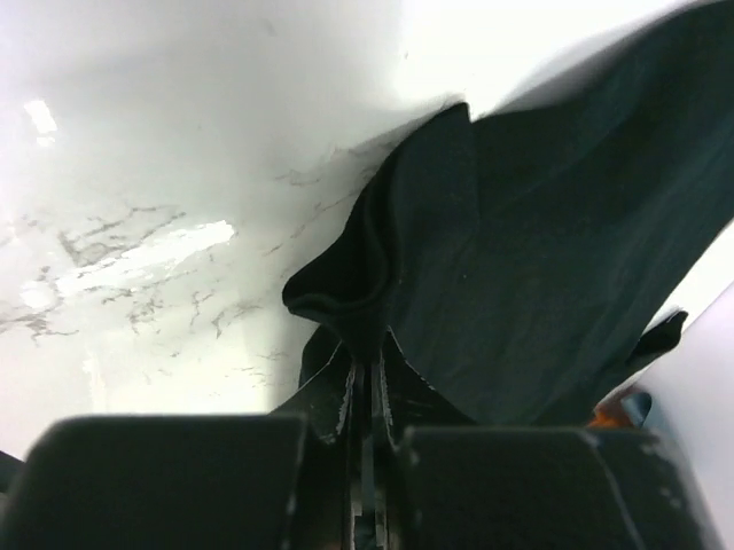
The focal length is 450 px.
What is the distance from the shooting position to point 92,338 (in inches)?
5.72

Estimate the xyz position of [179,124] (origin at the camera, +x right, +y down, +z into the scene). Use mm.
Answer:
(-48, -38, 111)

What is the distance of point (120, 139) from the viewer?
10.7 centimetres

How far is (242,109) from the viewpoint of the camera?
4.56 inches

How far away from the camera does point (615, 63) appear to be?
0.174 m

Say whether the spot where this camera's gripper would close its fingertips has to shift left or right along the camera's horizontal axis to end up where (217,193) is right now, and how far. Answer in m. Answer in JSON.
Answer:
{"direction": "left", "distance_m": 0.044}

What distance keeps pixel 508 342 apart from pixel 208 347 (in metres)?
0.204

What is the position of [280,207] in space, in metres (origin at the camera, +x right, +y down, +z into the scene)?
(-0.030, -0.022, 0.145)

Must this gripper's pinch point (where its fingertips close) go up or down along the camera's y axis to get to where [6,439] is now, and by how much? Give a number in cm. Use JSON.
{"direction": "down", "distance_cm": 3.9}

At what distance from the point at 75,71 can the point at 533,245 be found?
20.7 cm

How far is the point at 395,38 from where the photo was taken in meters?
0.122

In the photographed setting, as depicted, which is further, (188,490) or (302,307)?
(302,307)

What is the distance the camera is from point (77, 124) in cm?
10.0

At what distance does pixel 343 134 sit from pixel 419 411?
91 millimetres

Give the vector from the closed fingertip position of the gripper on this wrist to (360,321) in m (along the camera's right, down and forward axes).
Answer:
(-0.002, -0.005, -0.012)

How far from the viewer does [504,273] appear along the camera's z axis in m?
0.242

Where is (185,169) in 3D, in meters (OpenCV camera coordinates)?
(-0.050, -0.029, 0.120)

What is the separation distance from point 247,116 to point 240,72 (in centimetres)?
1.2

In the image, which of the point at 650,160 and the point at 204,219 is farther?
the point at 650,160

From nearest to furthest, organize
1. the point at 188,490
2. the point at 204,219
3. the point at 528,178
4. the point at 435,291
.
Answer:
the point at 188,490 → the point at 204,219 → the point at 528,178 → the point at 435,291

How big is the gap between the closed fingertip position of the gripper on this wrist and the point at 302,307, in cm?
3.1

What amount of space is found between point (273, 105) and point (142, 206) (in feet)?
0.148

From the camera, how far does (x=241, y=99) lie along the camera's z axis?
0.373ft

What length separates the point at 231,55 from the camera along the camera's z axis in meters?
0.105

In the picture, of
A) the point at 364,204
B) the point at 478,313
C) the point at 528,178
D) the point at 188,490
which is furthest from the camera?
the point at 478,313

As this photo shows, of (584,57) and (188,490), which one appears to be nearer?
(188,490)
